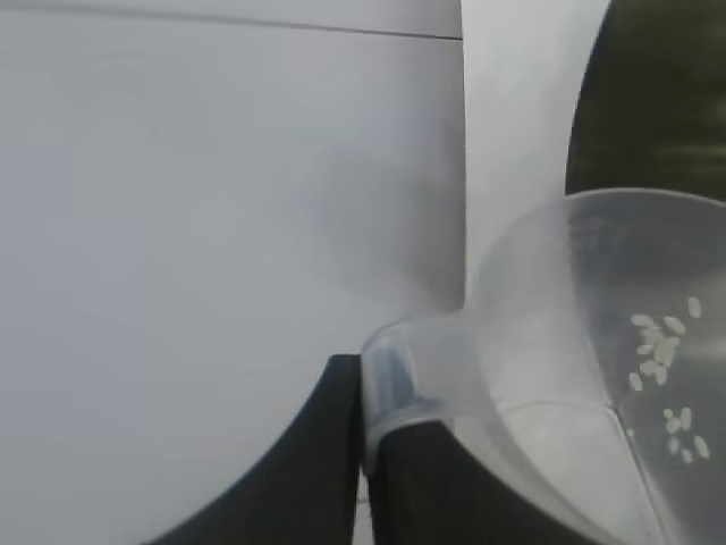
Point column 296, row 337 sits 477 millimetres from the camera.
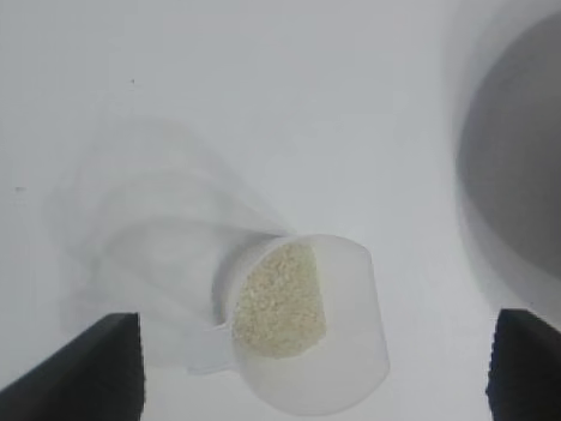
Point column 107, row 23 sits 304 millimetres from the camera.
